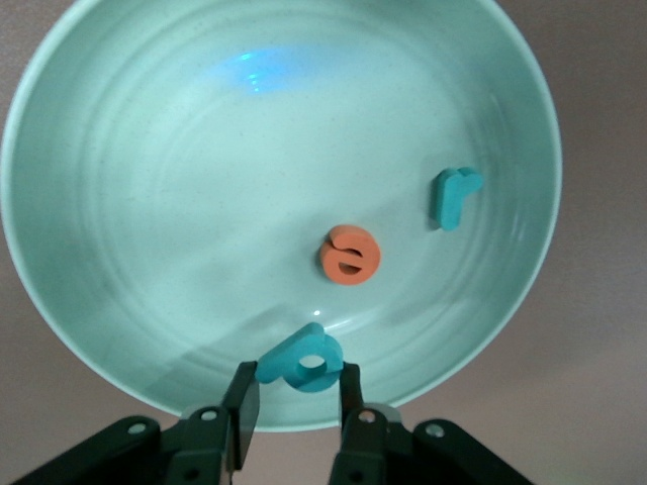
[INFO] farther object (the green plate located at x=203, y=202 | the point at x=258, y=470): point at x=258, y=470
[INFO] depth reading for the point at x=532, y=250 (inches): 6.4
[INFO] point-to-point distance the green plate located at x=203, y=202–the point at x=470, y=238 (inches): 4.5
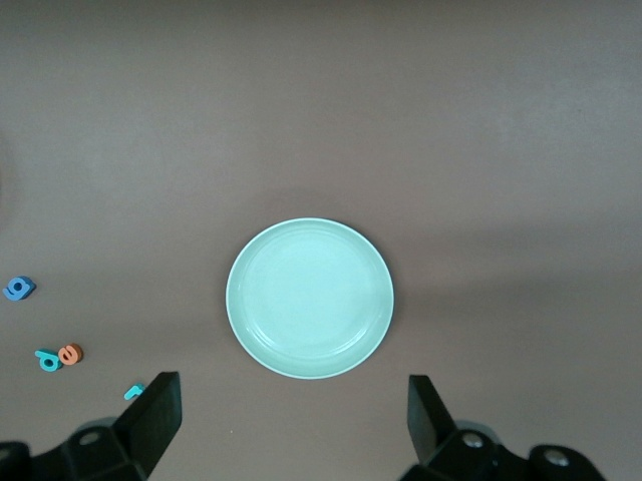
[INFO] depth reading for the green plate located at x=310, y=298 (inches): 18.9
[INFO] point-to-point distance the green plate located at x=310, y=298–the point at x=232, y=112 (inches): 9.4
